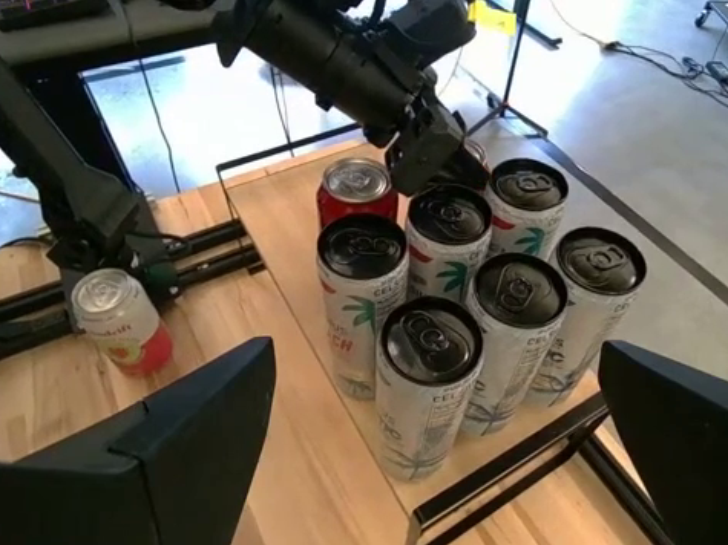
The distance from the camera to the spot at (270, 490) comes out to 50.0cm.
Seen from the camera, of the spot at (20, 300) and the spot at (413, 52) the further one is the spot at (20, 300).
Comparing the spot at (604, 308) with the spot at (233, 482), the nearer to the camera is the spot at (233, 482).
Measured from the camera, the spot at (442, 385) is 24.3cm away.
From the lens, the spot at (691, 118) is about 238.7cm away.
Taking depth into account, the spot at (20, 300) and the spot at (270, 490) are 39.7cm apart.
